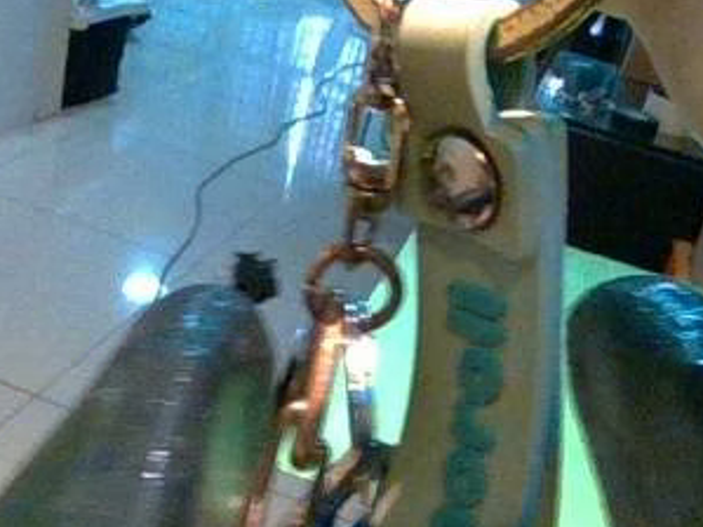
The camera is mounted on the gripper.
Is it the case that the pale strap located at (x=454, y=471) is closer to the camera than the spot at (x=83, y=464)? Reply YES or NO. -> NO
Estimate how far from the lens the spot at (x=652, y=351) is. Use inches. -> 3.3 inches
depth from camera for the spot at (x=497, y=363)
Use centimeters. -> 9.1 centimeters
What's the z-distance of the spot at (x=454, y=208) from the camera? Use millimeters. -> 89 millimeters
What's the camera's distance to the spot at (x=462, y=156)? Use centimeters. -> 8.8 centimeters
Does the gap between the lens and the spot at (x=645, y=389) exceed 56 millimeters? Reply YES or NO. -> YES
